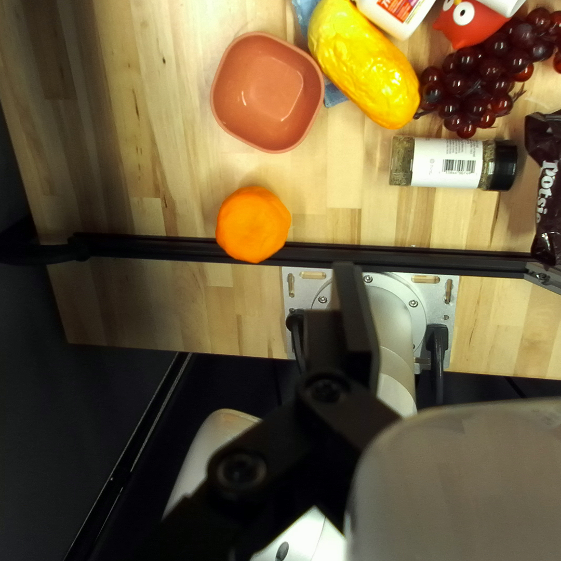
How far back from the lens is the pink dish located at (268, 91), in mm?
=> 499 millimeters
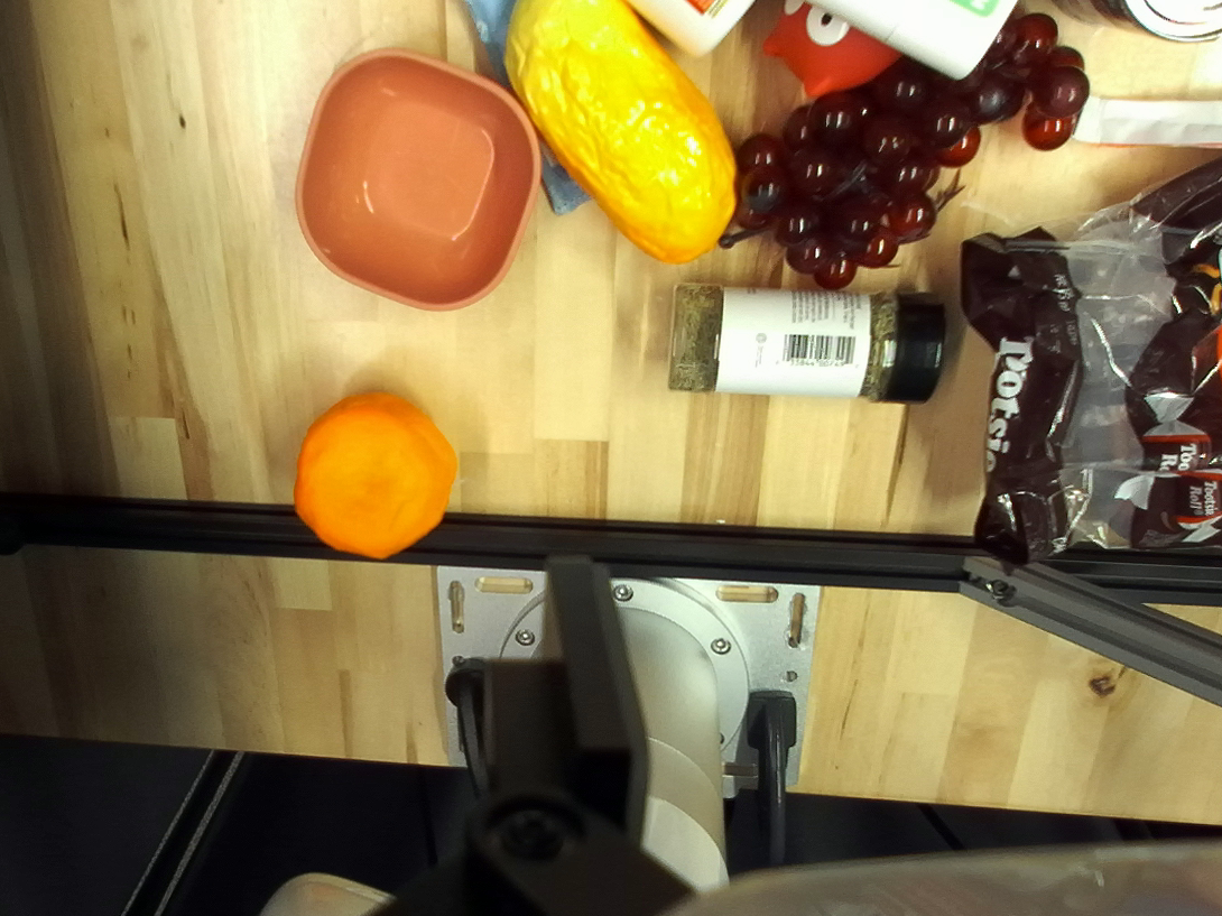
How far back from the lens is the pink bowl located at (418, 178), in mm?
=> 496 millimeters
